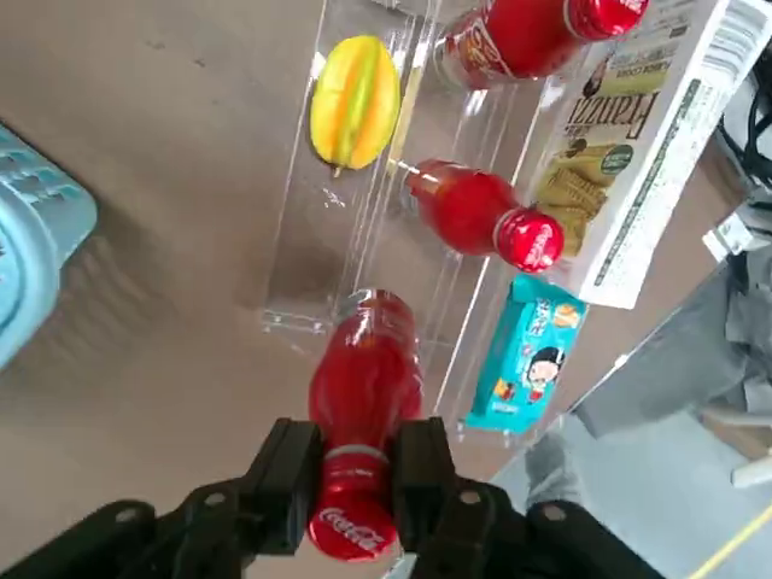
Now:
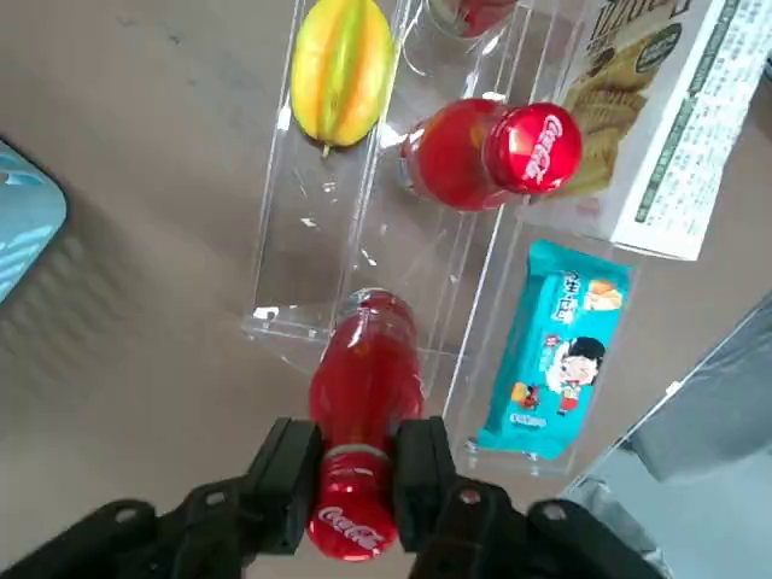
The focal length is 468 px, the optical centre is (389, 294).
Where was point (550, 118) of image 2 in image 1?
[545, 226]
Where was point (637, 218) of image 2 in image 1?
[595, 283]
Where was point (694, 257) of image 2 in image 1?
[631, 307]
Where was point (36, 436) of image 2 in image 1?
[66, 414]
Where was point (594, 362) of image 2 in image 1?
[556, 365]
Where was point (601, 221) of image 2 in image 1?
[570, 279]
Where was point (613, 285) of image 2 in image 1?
[573, 309]
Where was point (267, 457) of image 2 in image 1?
on the gripper
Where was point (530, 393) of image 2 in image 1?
[508, 388]
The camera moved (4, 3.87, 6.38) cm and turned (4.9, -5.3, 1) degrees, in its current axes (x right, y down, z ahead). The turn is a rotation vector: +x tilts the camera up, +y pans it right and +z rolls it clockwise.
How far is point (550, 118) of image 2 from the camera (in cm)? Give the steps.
In image 1: (545, 226)
Lens distortion: small
Corrected for the turn = (545, 226) rotated by (-4.9, 5.3, -1) degrees = (592, 262)
Parallax in y = 262 − 118 = 144 px
Pixels from centre = 262 − 294 = -32 px
Depth = (focal length × move down − pixels from centre × move ahead) ÷ parallax = (468 × 3.87 − (-32) × 6.38) ÷ 144 = (1811.16 − (-204.16)) ÷ 144 = 2015.32 ÷ 144 = 14.0 cm
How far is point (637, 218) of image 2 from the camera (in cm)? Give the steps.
In image 1: (595, 283)
Lens distortion: small
Corrected for the turn = (595, 283) rotated by (-4.9, 5.3, -1) degrees = (649, 319)
Parallax in y = 319 − 218 = 101 px
Pixels from centre = 319 − 294 = 25 px
Depth = (focal length × move down − pixels from centre × move ahead) ÷ parallax = (468 × 3.87 − 25 × 6.38) ÷ 101 = (1811.16 − 159.5) ÷ 101 = 1651.66 ÷ 101 = 16.4 cm
